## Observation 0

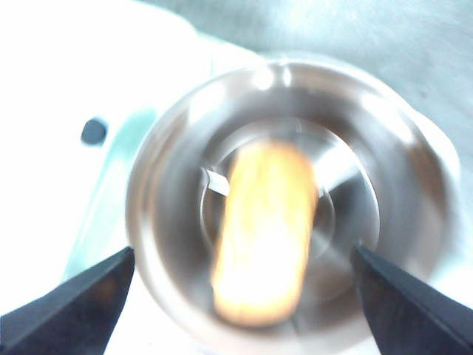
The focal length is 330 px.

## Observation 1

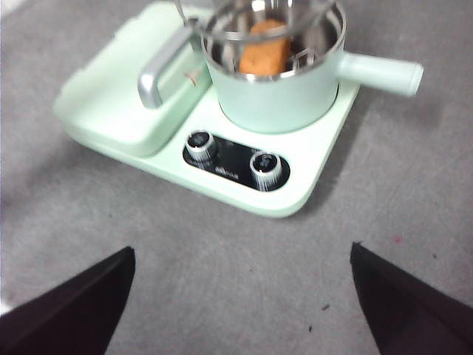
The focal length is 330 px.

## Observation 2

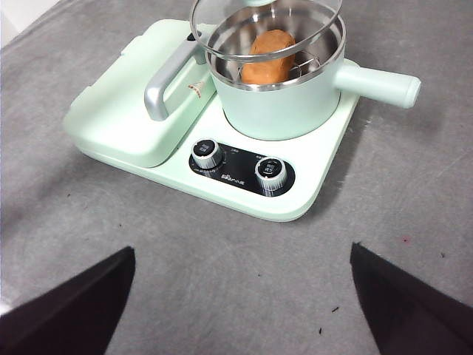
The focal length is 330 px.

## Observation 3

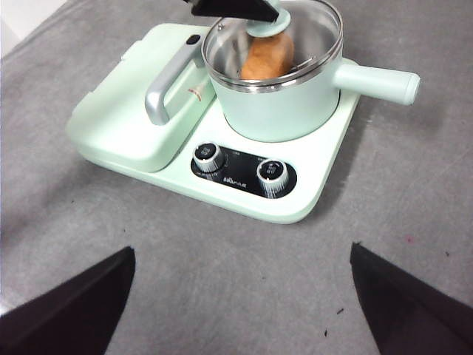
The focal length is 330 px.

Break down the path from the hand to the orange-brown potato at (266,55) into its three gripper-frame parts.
Right: 2.6 cm, up: 6.4 cm and forward: 29.0 cm
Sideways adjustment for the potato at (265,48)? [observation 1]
Right: 2.5 cm
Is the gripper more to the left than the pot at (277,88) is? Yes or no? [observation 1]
Yes
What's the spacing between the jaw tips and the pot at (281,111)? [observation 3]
25.9 cm
